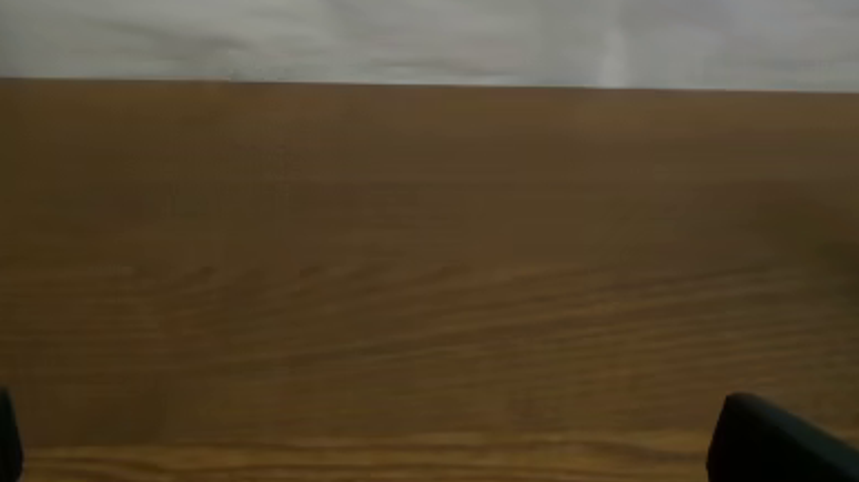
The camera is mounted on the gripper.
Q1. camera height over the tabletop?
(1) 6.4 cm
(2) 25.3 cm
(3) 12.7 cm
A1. 2

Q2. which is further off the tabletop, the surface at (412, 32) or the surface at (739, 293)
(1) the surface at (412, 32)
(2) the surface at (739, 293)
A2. 1

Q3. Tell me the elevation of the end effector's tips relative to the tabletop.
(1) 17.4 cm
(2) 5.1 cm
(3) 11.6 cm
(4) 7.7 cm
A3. 1

